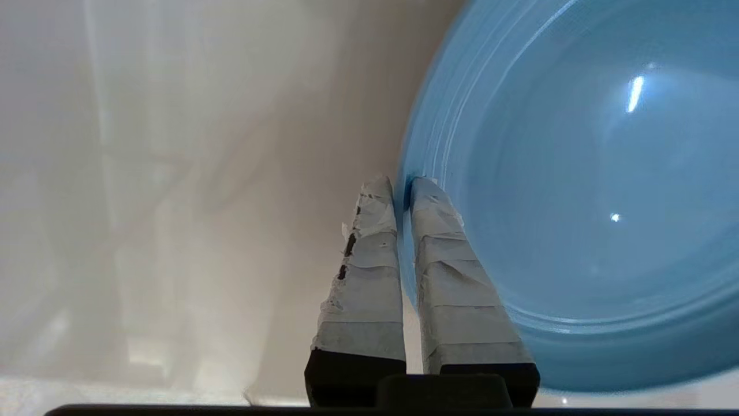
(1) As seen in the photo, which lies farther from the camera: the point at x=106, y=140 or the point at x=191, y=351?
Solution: It's the point at x=191, y=351.
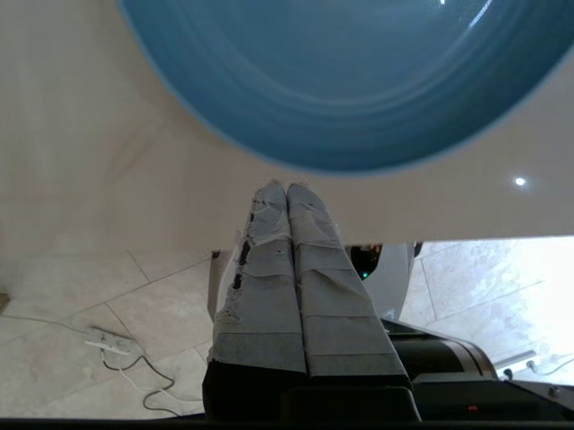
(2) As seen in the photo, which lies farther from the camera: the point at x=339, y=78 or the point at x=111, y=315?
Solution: It's the point at x=111, y=315.
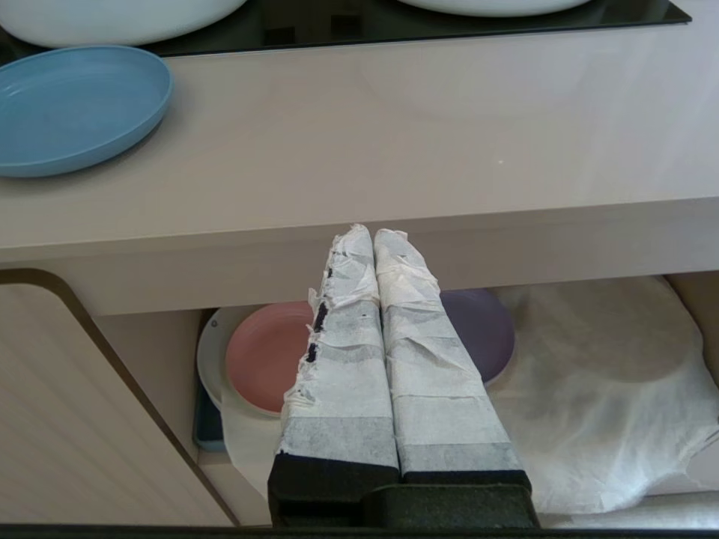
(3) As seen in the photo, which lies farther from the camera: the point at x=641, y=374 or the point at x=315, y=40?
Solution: It's the point at x=641, y=374.
